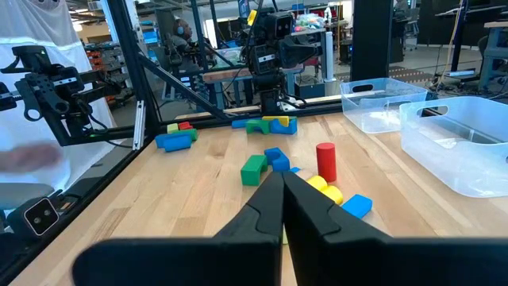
[INFO] the upright red cylinder located at <325, 161> left-right relation to gripper: right
[INFO] jaw tips to the upright red cylinder located at <325, 161> forward along the gripper's pointing direction: 11 inches
